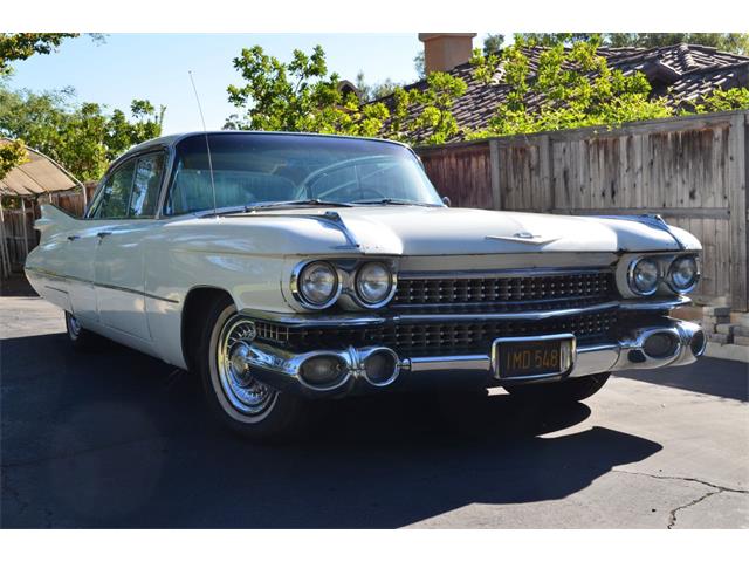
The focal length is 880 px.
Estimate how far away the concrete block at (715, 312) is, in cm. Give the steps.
Endpoints: (701, 312), (730, 312)
True span ≈ 25.0 cm
Apparent span = 730 - 701 = 29 px
Distance = focal length · true span / apparent span = 880 · 25.0 / 29 = 758.6 cm
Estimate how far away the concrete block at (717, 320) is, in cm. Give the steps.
Endpoints: (702, 321), (729, 320)
True span ≈ 22.9 cm
Apparent span = √((729 - 702)² + (321 - 320)²) = 27 px
Distance = focal length · true span / apparent span = 880 · 22.9 / 27 = 746.4 cm
